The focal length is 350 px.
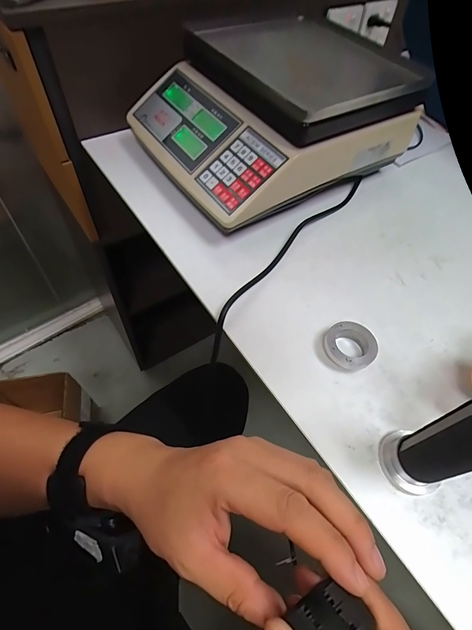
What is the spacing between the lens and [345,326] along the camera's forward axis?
13.64 inches

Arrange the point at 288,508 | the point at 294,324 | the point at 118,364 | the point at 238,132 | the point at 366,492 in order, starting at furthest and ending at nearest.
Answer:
1. the point at 118,364
2. the point at 238,132
3. the point at 294,324
4. the point at 366,492
5. the point at 288,508

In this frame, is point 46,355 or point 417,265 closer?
point 417,265

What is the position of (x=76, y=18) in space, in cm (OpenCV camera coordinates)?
(-19.8, -36.8, 42.9)

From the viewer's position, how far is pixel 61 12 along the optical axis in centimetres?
41.7

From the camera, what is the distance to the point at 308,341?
35.7 cm

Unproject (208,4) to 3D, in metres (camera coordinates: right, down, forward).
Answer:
(-0.039, -0.444, 0.494)

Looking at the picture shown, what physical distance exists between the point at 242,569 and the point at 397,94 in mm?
487

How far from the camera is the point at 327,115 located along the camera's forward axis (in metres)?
0.363

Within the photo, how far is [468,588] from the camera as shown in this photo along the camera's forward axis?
0.246 metres

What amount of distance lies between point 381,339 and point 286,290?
11.3 cm

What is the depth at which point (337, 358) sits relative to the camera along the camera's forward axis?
328 millimetres

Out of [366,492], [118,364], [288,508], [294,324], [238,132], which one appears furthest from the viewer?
[118,364]

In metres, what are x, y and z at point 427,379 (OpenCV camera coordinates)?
(0.189, 0.063, 0.341)

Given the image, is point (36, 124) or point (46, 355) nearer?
point (36, 124)

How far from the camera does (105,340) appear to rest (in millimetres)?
1164

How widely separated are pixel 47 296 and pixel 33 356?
19.9 cm

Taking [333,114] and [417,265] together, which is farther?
[417,265]

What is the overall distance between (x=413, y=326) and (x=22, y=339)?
1.175 metres

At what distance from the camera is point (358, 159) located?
0.439m

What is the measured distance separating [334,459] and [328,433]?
0.069 feet

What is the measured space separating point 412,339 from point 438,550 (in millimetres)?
187

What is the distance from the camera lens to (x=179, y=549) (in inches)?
7.55
